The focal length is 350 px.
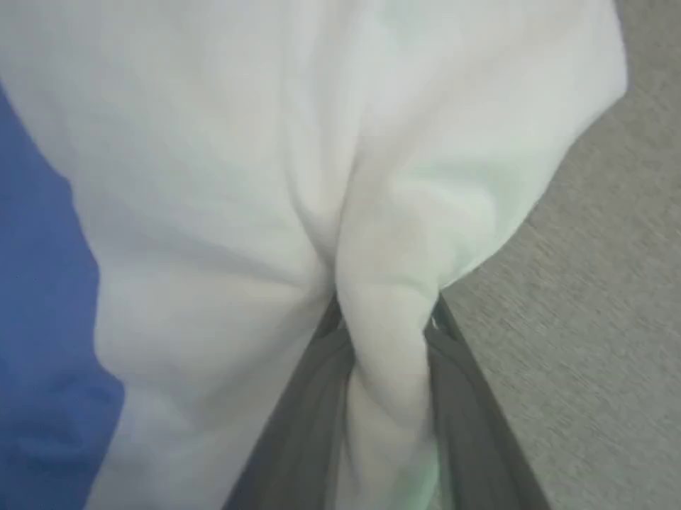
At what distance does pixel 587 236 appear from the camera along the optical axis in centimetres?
11.8

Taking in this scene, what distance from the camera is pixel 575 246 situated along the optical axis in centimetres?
11.8

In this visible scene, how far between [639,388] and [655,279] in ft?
0.14

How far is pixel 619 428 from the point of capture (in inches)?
4.65

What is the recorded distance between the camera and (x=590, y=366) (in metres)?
0.12

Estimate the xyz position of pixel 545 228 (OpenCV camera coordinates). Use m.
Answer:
(0.073, -0.009, 0.117)

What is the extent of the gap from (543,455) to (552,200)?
0.09m

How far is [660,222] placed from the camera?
0.393 feet

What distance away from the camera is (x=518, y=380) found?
11.6cm

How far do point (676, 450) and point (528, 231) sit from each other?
10.6 centimetres

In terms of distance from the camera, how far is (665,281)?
4.70 inches

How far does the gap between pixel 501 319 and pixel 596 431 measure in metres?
0.06

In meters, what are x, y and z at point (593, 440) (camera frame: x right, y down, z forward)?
(0.092, 0.068, 0.118)

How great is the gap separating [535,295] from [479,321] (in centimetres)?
2.3

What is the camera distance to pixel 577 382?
0.385 ft

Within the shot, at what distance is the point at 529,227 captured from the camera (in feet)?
0.38

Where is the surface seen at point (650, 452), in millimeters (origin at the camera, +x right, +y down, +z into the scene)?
(118, 76, 119)
